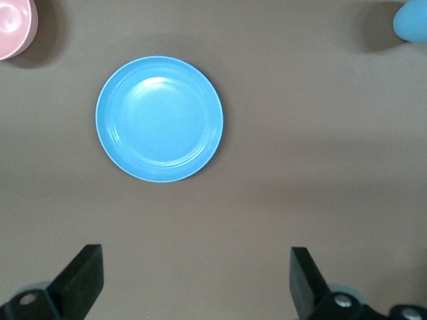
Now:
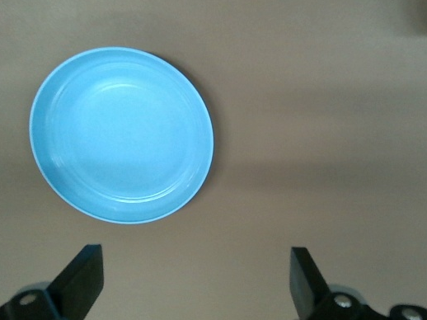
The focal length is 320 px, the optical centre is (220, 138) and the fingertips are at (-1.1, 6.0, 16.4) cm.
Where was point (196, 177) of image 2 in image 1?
[208, 151]
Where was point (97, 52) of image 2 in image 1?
[146, 59]
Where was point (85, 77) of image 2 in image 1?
[136, 76]
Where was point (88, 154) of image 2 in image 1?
[134, 131]
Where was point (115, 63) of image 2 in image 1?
[158, 67]
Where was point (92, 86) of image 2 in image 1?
[140, 82]
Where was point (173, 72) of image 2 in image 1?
[197, 74]
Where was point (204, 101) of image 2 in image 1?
[218, 95]
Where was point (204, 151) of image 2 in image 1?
[215, 131]
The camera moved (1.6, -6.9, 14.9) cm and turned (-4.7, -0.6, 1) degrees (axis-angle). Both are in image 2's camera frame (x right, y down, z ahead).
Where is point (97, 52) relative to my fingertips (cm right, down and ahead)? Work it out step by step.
In image 1: (146, 59)
Lens distortion: small
With the camera's turn undone = (146, 59) rotated by (4.7, 0.6, -1) degrees = (146, 32)
Parallax in x = 146 - 97 = 49 px
Pixels from centre = 146 - 220 = -74 px
Depth = (focal length * move right - pixels from centre * move ahead) / parallax = (320 * 1.6 - (-74) * 14.9) / 49 = (512 - (-1102.6)) / 49 = 1614.6 / 49 = 33.0 cm
Right of the camera = (x - centre x) * depth / focal length = (97 - 220) * 33.0 / 320 = -12.7 cm
Down from the camera = (y - centre y) * depth / focal length = (52 - 138) * 33.0 / 320 = -8.9 cm
From the fingertips = (right, down, depth) - fingertips = (-12.7, -8.9, 33.0) - (-1.1, 6.0, 16.4) = (-11.6, -14.9, 16.6) cm
Is that point where the fingertips would close? no
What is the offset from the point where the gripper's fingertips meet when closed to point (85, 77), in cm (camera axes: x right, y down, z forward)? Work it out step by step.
In image 1: (136, 76)
Lens distortion: small
With the camera's turn undone = (136, 76) rotated by (4.7, 0.6, -1) degrees = (137, 50)
Parallax in x = 137 - 85 = 52 px
Pixels from centre = 137 - 220 = -83 px
Depth = (focal length * move right - pixels from centre * move ahead) / parallax = (320 * 1.6 - (-83) * 14.9) / 52 = (512 - (-1236.7)) / 52 = 1748.7 / 52 = 33.6 cm
Right of the camera = (x - centre x) * depth / focal length = (85 - 220) * 33.6 / 320 = -14.2 cm
Down from the camera = (y - centre y) * depth / focal length = (77 - 138) * 33.6 / 320 = -6.4 cm
From the fingertips = (right, down, depth) - fingertips = (-14.2, -6.4, 33.6) - (-1.1, 6.0, 16.4) = (-13.1, -12.4, 17.2) cm
Is that point where the fingertips would close? no
